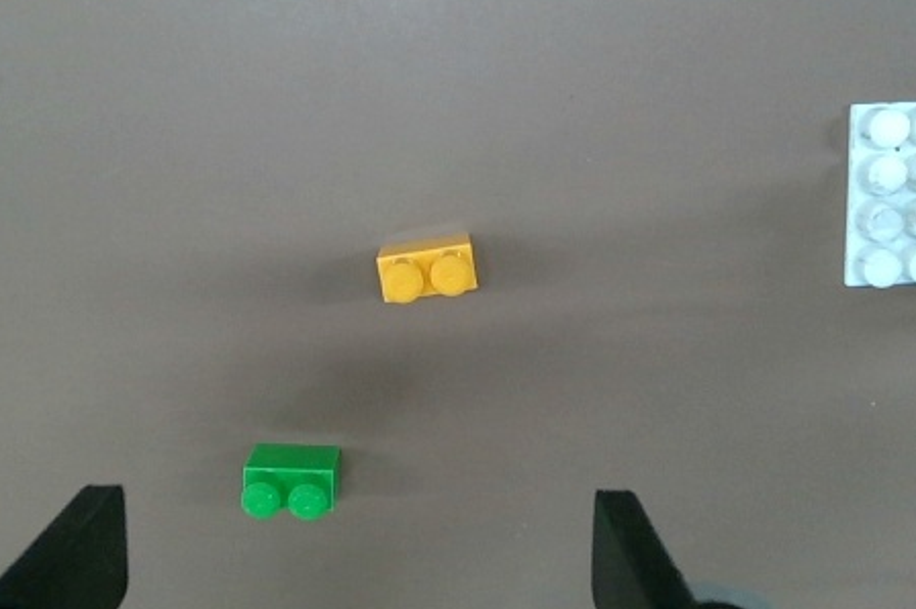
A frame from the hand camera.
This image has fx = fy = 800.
Which side of the green brick at <287, 475>, left or right from the camera's view, is farther from the yellow block at <428, 268> for a hand to reach in? left
Which half of the picture would contain the green brick at <287, 475>, right or left, after a flip that keeps the top and bottom edges where they are? right
